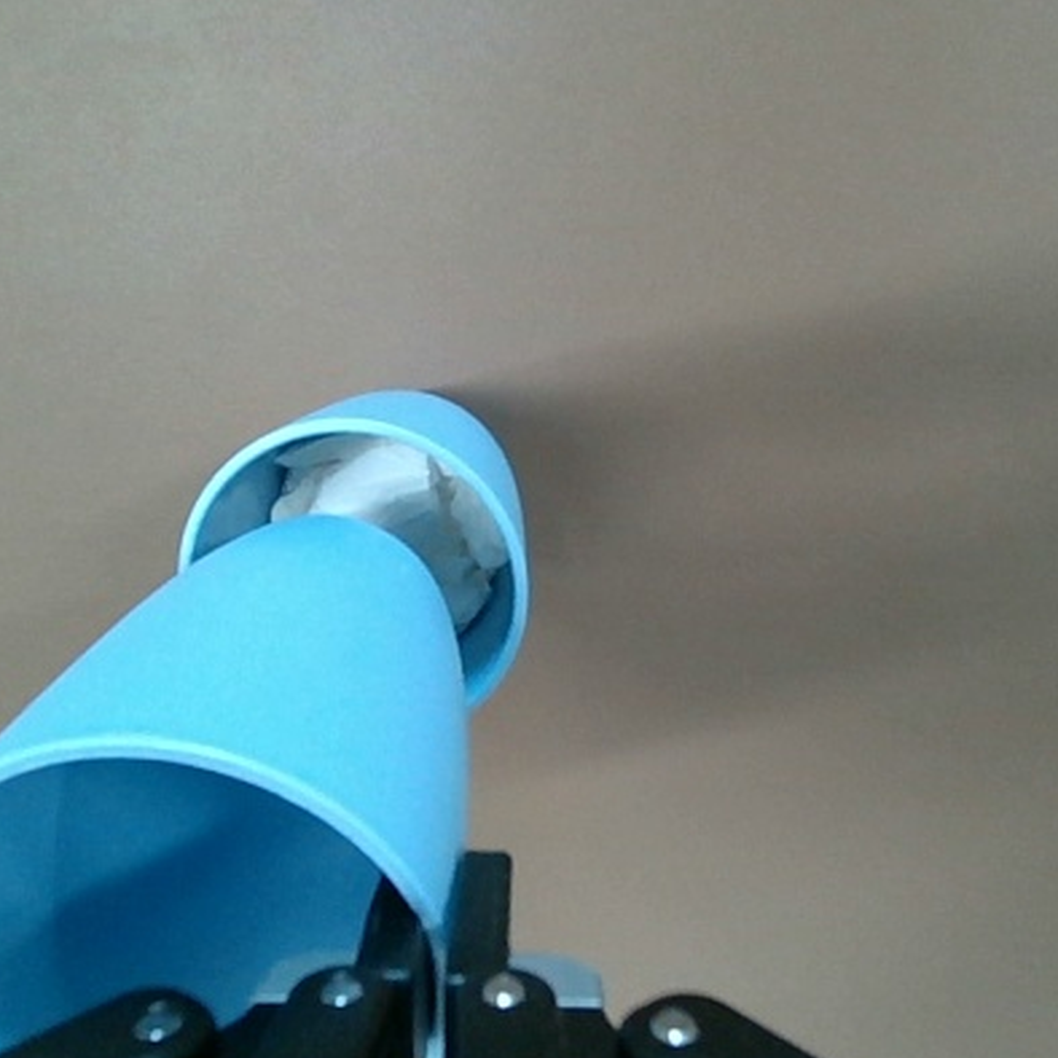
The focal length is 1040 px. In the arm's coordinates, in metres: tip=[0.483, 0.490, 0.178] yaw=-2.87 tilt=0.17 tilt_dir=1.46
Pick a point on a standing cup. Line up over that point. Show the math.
Standing cup: pixel (476, 495)
Spot straight below the gripper: (499, 673)
Error right in the image ≈ -0.006 m
Error up in the image ≈ 0.040 m
Image right, in the arm's axes = (cos(yaw), sin(yaw)) = (cos(-2.87), sin(-2.87)) = (-0.963, -0.268)
Image up, in the arm's axes = (-sin(yaw), cos(yaw)) = (0.268, -0.963)
Move = error right * image right + error up * image up = -0.006 * (-0.963, -0.268) + 0.040 * (0.268, -0.963) = (0.016, -0.037) m
Target = tip + move = (0.483, 0.490) + (0.016, -0.037) = (0.499, 0.453) m
Distance to move = sqrt(0.016^2 + (-0.037)^2) = 0.040 m
Already lined up (within 0.02 m)? 0.040 >= 0.02, so no
